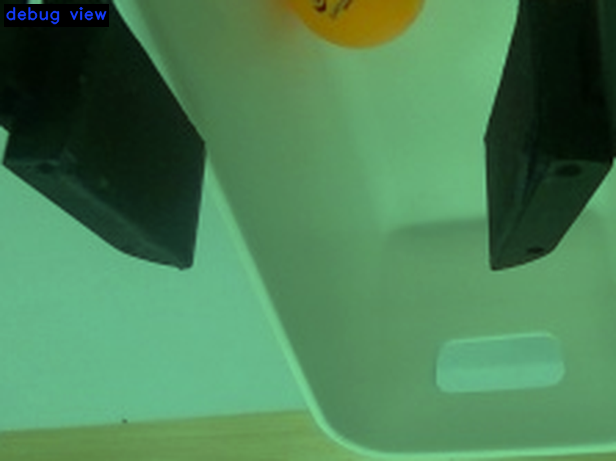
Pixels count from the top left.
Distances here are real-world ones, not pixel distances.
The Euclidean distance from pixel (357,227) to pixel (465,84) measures 64mm.
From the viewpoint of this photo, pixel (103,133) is 81mm away.
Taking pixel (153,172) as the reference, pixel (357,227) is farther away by 128mm.
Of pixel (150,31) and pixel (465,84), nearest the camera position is pixel (150,31).
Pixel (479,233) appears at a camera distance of 227mm.
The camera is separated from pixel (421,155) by 221mm.
